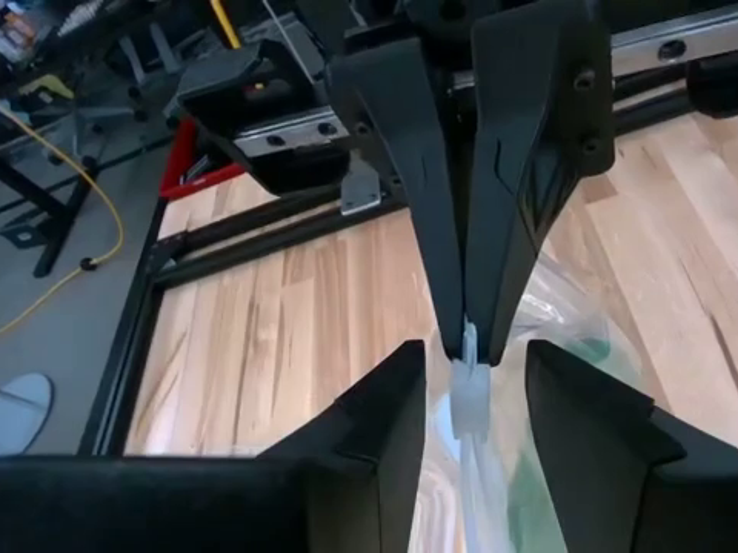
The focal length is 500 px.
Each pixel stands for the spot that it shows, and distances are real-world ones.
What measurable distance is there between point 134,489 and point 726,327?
1.450 feet

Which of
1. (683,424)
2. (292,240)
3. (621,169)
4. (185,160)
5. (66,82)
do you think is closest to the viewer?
(683,424)

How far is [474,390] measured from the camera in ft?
0.398

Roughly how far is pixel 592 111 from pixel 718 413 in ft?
1.040

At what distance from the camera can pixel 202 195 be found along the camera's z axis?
0.799 meters

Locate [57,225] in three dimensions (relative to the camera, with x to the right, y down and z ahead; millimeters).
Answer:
(-1711, -284, 2931)

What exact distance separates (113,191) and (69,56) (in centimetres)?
128.7

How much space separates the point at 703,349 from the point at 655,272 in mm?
81

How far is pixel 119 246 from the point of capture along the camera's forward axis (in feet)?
8.468

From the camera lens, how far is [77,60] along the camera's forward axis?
1800mm

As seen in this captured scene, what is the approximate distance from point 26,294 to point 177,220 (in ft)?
7.877

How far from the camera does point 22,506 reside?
0.039 meters

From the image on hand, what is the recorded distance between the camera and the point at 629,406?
0.069 m

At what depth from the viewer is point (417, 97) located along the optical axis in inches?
5.15

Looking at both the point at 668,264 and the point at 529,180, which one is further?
the point at 668,264

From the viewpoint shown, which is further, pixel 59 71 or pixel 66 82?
pixel 66 82

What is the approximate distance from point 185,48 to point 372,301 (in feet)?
8.625

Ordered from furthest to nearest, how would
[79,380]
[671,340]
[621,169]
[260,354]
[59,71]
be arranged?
[79,380]
[59,71]
[260,354]
[621,169]
[671,340]

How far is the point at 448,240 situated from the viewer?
123 mm

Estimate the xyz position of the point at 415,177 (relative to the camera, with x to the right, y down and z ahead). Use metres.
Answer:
(0.013, -0.026, 0.130)

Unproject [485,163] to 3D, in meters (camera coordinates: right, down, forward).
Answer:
(0.029, -0.028, 0.120)

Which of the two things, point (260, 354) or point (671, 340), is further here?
point (260, 354)

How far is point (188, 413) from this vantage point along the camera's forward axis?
1.837 feet
